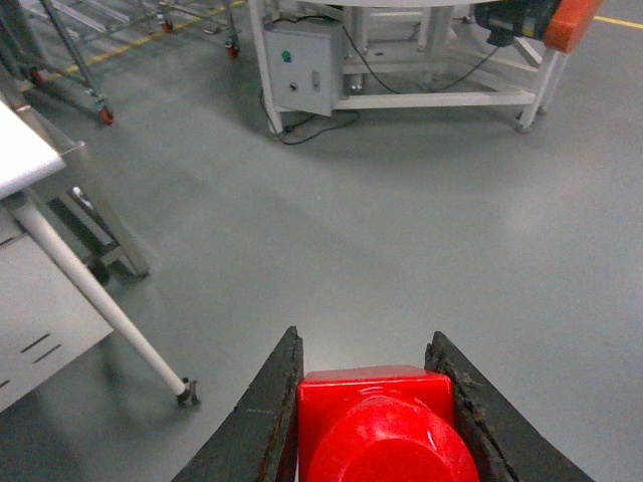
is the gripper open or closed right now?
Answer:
closed around something red
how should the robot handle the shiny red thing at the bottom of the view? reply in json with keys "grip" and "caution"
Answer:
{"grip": "hold it from both sides with steady, moderate pressure", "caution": "it looks smooth and rounded, so move slowly in case it slips"}
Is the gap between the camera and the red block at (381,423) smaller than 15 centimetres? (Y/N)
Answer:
Y.
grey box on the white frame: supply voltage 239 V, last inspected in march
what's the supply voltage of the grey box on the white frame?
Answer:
239 V
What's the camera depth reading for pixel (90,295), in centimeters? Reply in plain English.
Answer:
74.5 centimetres or so.
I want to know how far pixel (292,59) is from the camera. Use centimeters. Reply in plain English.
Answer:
158.1 centimetres or so.
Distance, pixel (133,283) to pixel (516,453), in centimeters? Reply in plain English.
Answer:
I get 145.7 centimetres.
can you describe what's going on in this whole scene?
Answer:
it looks like an industrial workspace with a smooth grey floor, seen from a robot's gripper with a red object at its fingertips. there's a white metal frame with a grey box and cables at the back, plus an orange and black part at the upper right. metal legs and a white panel are on the left, and a wheeled metal frame sits further back.
